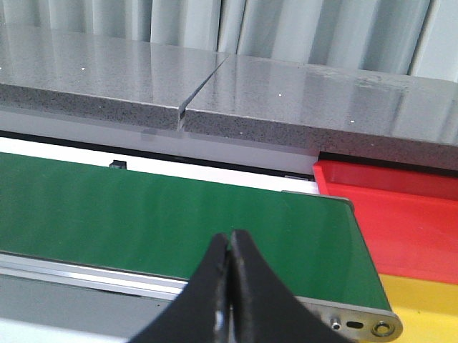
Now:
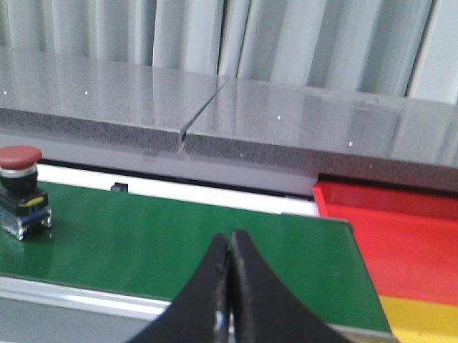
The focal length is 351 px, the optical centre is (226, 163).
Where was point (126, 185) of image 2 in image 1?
[124, 162]
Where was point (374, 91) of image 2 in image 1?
[377, 68]
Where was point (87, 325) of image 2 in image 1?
[87, 301]
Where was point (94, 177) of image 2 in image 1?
[92, 155]
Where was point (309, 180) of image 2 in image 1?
[310, 159]
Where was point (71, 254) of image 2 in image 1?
[69, 231]
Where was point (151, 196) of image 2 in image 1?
[150, 174]
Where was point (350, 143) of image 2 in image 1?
[351, 121]
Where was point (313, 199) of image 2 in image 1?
[313, 179]
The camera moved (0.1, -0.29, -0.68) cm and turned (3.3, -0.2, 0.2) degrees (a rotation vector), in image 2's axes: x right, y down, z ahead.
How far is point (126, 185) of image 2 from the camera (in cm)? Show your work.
In image 1: (124, 162)
Lens distortion: small
With the camera's turn undone = (124, 162) rotated by (-3.3, 0.2, -0.2) degrees = (125, 183)
Shift in y = 183 − 185 = -2 px, too small to triangulate
Estimated depth ≈ 54.2 cm
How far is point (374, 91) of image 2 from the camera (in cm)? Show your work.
In image 1: (377, 68)
Lens distortion: small
With the camera's turn undone = (377, 68) rotated by (-3.3, 0.2, -0.2) degrees = (376, 89)
Shift in x = 376 − 374 = 2 px, too small to triangulate
Estimated depth ≈ 117.1 cm
